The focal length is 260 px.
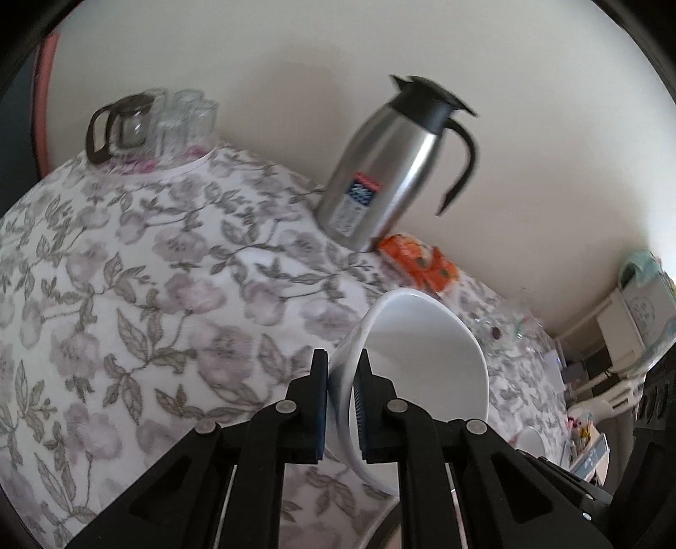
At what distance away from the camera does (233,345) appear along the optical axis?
237mm

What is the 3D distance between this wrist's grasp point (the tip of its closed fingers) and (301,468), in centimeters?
14.6

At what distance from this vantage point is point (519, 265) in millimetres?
508

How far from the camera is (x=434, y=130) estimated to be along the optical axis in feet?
0.874

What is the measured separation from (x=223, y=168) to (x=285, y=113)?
0.522 ft

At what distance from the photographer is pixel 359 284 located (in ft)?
1.162

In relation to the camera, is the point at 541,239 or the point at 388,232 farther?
the point at 541,239

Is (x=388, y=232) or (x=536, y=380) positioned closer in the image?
(x=388, y=232)

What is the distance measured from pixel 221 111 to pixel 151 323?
452mm

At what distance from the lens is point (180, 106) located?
11.96 inches

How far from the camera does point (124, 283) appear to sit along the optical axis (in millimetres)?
212

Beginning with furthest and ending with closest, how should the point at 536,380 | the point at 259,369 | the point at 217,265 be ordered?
1. the point at 536,380
2. the point at 217,265
3. the point at 259,369

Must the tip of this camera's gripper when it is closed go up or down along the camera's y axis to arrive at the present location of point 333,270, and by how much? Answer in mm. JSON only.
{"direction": "up", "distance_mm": 63}

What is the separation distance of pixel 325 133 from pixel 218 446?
0.497 m

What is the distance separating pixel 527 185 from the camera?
0.386 m

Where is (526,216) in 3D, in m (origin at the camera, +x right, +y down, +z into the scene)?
(0.403, -0.157, 0.429)

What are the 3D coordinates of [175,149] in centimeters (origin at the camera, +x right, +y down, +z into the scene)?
(-26.9, -23.6, 32.5)

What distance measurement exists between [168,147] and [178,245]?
20.3cm

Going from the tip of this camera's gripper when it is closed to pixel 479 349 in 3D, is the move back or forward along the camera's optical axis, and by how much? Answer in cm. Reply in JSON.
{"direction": "forward", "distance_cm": 2.0}

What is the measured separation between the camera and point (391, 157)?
0.295 metres

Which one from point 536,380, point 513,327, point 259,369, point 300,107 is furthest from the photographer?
point 536,380

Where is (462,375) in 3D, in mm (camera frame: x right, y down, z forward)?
(86, 58, 157)

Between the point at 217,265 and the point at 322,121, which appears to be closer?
the point at 217,265

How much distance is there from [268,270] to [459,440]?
28.0 centimetres

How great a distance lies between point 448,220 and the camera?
0.483 m

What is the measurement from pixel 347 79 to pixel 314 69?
0.207ft

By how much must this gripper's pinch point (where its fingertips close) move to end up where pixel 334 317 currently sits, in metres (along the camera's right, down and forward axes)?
(-0.002, -0.002, 0.179)
